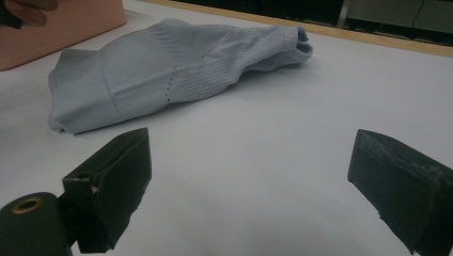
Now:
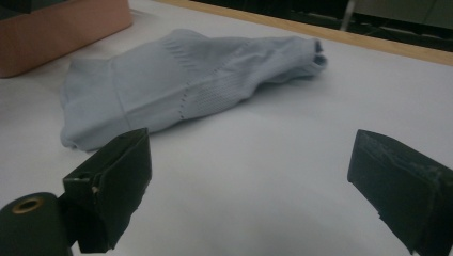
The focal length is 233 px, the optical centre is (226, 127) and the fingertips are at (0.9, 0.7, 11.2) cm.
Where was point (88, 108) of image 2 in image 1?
[75, 90]
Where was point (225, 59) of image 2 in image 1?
[211, 45]
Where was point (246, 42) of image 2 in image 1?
[231, 29]
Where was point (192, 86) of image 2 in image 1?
[179, 71]
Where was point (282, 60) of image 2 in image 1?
[266, 45]
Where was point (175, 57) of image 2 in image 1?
[162, 43]
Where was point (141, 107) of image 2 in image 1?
[128, 89]
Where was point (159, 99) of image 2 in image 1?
[146, 82]
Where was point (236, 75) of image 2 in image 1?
[222, 61]
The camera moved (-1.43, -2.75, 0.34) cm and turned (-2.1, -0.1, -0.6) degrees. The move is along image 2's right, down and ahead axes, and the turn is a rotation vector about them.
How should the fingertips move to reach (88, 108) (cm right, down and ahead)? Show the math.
Same point in image 1: (75, 90)
Lens distortion: small
Corrected for the turn = (75, 90) rotated by (2.1, 0.1, 0.6) degrees = (75, 80)
Shift in y = 80 - 108 = -28 px
Pixels from centre = 80 - 127 = -47 px
Depth = (focal length * move down - pixels from centre * move ahead) / shift = (233 * (-2.75) - (-47) * 0.34) / (-28) = (-640.75 - (-15.98)) / (-28) = -624.77 / (-28) = 22.3 cm
Right of the camera = (x - centre x) * depth / focal length = (88 - 226) * 22.3 / 233 = -13.2 cm
Down from the camera = (y - centre y) * depth / focal length = (108 - 127) * 22.3 / 233 = -1.8 cm
Offset = (right, down, depth) - fingertips = (-13.2, -1.8, 22.3) - (0.9, 0.7, 11.2) = (-14.1, -2.5, 11.1) cm
Between the fingers? no
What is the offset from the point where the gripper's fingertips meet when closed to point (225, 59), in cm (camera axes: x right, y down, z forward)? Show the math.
Same point in image 1: (211, 45)
Lens distortion: small
Corrected for the turn = (211, 45) rotated by (2.1, 0.1, 0.6) degrees = (212, 35)
Shift in y = 35 - 59 = -24 px
Pixels from centre = 35 - 127 = -92 px
Depth = (focal length * move down - pixels from centre * move ahead) / shift = (233 * (-2.75) - (-92) * 0.34) / (-24) = (-640.75 - (-31.28)) / (-24) = -609.47 / (-24) = 25.4 cm
Right of the camera = (x - centre x) * depth / focal length = (225 - 226) * 25.4 / 233 = -0.1 cm
Down from the camera = (y - centre y) * depth / focal length = (59 - 127) * 25.4 / 233 = -7.4 cm
Offset = (right, down, depth) - fingertips = (-0.1, -7.4, 25.4) - (0.9, 0.7, 11.2) = (-1.0, -8.1, 14.2) cm
Between the fingers? no
